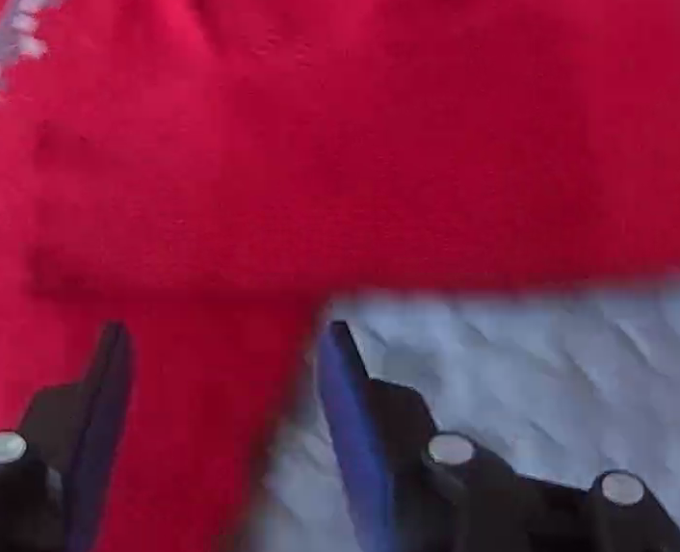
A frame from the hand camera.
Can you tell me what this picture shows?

A black gripper with two fingers is held over a red piece of fabric lying on a pale, quilted-looking surface.

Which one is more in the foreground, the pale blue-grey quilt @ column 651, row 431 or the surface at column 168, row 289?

the pale blue-grey quilt @ column 651, row 431

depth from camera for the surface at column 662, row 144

about 18.2 cm

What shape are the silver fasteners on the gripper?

Round, like small discs.

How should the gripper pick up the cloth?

Pinch it gently by an edge.

